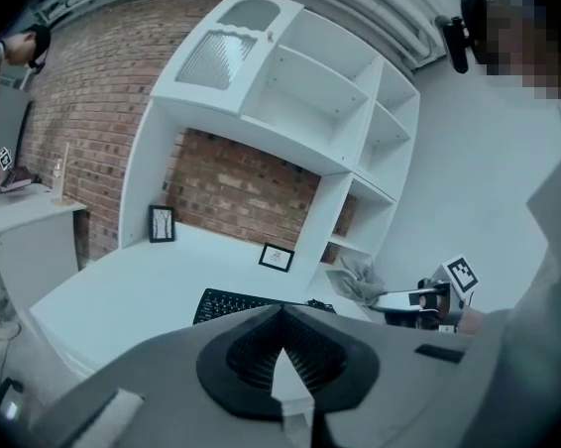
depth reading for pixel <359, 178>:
50.2 cm
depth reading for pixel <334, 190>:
56.8 cm
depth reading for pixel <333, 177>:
59.8 cm
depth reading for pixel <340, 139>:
58.8 cm
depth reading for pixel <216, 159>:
66.5 cm
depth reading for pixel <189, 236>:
63.4 cm
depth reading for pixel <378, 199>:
61.8 cm
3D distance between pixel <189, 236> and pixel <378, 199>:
88.7 cm
